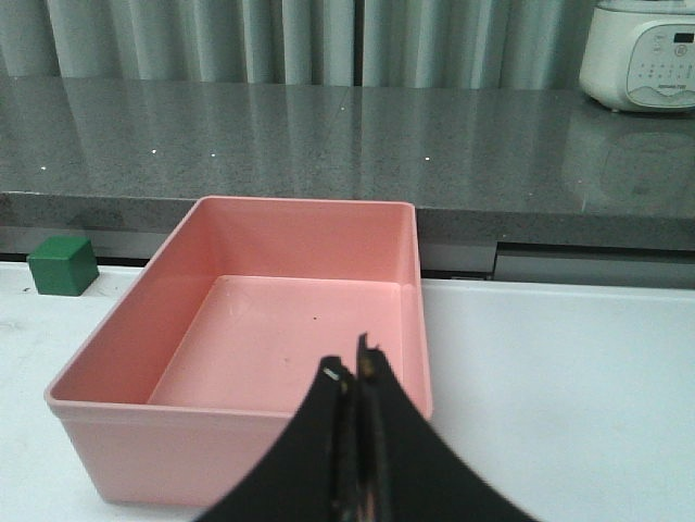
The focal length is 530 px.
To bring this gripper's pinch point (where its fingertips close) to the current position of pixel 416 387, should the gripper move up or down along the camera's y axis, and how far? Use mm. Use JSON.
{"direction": "down", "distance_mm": 66}

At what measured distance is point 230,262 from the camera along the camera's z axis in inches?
24.76

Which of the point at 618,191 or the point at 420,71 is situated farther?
the point at 420,71

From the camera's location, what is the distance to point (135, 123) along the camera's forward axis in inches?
34.04

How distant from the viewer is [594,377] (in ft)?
1.622

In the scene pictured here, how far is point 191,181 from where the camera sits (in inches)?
26.06

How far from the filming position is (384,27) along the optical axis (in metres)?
1.103

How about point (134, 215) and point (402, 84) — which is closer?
point (134, 215)

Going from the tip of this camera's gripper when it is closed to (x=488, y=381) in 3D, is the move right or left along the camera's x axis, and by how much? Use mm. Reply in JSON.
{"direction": "right", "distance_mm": 129}

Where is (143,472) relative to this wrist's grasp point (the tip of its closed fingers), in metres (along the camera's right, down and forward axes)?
(-0.136, 0.117, 0.242)

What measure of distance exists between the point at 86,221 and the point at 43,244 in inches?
2.03

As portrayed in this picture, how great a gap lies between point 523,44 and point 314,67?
44.3 centimetres

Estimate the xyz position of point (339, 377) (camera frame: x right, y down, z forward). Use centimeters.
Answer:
(-0.1, 2.4, 10.0)

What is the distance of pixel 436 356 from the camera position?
51.9cm

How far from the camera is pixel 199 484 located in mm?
361

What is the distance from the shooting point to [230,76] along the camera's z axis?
1.194 meters

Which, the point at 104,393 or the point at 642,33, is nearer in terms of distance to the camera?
the point at 104,393

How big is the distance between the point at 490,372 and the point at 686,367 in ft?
0.612

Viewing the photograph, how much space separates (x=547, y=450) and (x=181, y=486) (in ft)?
0.905

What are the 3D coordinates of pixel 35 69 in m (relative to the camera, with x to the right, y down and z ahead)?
(-0.698, -0.405, 1.220)

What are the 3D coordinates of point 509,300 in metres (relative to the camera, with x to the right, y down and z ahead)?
(0.186, 0.059, 0.602)

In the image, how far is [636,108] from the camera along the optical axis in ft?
2.969

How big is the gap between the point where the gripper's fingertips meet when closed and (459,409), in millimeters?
372

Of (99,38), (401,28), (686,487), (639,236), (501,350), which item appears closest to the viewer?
(686,487)

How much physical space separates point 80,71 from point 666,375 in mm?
1232

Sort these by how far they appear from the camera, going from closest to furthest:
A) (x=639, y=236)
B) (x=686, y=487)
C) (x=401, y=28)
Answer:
(x=686, y=487) → (x=639, y=236) → (x=401, y=28)

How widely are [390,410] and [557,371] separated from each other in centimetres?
46.4
